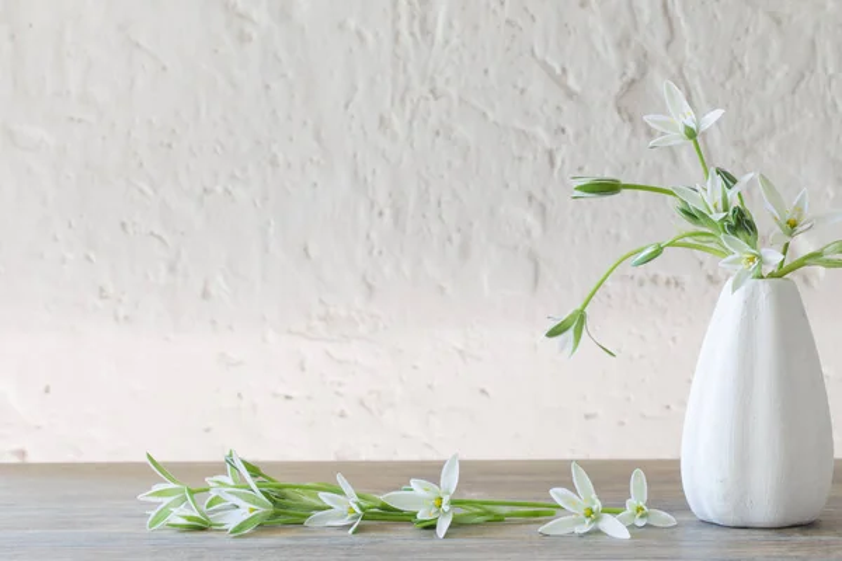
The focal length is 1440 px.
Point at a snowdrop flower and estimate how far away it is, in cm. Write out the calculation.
Location: (583, 511)
Edges: (550, 490), (626, 539)
Span in the image = √((626 − 550)² + (539 − 490)²) = 90 px
Actual span ≈ 4.2 cm
Depth = focal length × actual span / span in the image = 1440 × 4.2 / 90 = 67.2 cm
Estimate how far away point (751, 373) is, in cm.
66.4
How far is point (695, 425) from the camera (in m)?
0.678
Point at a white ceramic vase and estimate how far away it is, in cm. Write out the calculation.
Location: (757, 414)
Edges: (754, 526), (762, 279)
Span in the image = √((762 − 754)² + (526 − 279)²) = 247 px
Actual span ≈ 11.4 cm
Depth = focal length × actual span / span in the image = 1440 × 11.4 / 247 = 66.5 cm
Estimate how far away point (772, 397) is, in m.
0.661
